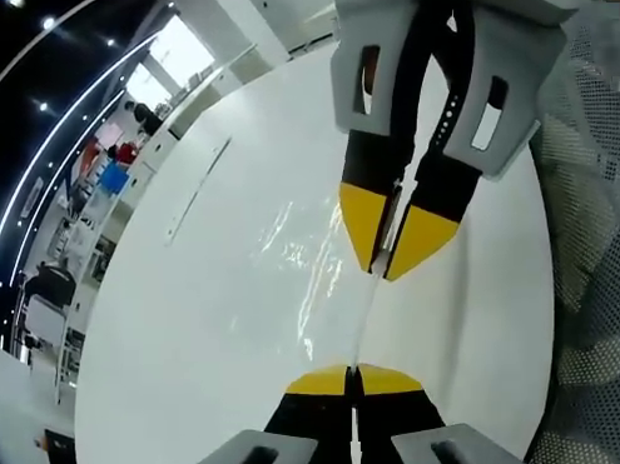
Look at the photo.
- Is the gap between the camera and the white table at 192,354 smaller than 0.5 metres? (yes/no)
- Yes
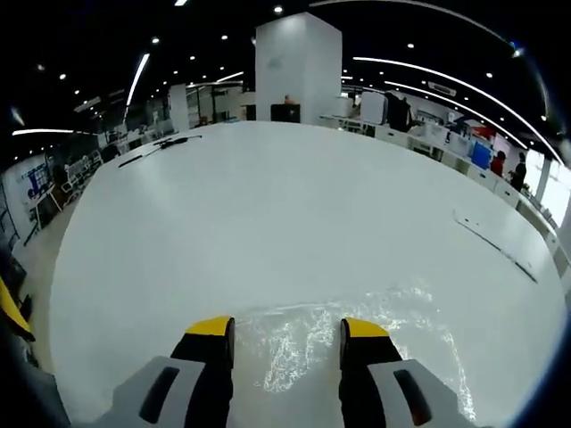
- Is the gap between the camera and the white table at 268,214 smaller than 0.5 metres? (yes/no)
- Yes
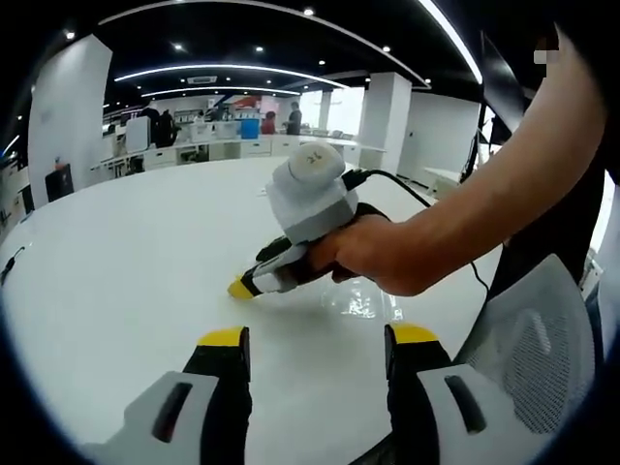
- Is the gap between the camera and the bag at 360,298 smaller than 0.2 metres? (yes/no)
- No
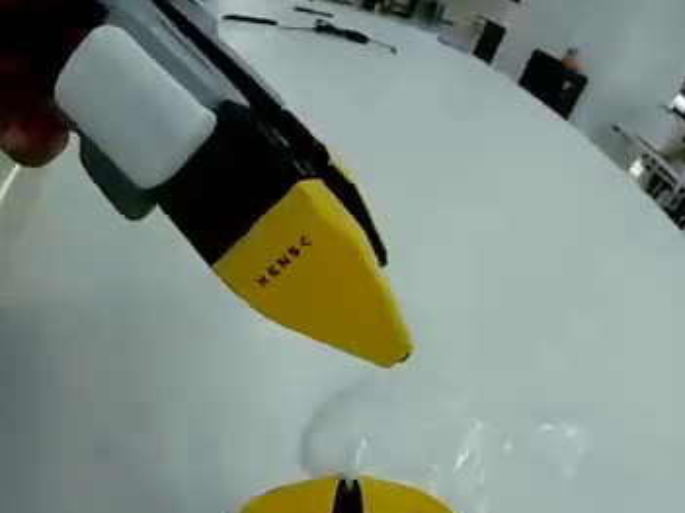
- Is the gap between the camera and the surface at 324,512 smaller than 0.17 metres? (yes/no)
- Yes
